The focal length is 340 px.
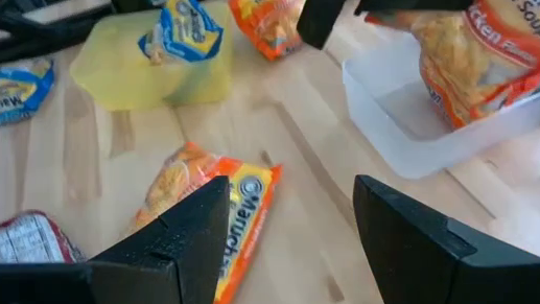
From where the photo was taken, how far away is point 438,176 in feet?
1.03

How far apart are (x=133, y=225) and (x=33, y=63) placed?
1.116 ft

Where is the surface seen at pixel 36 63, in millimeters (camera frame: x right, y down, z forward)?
(-336, -127, 477)

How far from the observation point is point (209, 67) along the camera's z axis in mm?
378

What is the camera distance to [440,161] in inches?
11.81

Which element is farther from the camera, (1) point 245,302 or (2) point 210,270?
(1) point 245,302

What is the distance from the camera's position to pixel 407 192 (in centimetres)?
30.8

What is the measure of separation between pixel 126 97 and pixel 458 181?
0.37 m

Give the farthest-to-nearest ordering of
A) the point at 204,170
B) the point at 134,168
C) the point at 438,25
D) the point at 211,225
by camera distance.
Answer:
the point at 134,168 → the point at 204,170 → the point at 438,25 → the point at 211,225

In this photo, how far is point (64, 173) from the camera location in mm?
378

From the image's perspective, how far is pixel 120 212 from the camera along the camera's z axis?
0.34 metres

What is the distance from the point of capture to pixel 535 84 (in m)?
0.26

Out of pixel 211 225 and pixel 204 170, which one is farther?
pixel 204 170

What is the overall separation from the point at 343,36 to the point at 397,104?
0.496 feet

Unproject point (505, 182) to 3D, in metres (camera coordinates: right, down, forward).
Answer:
(0.208, 0.027, 0.301)

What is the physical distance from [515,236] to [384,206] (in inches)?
9.97

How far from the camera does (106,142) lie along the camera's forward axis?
0.40m
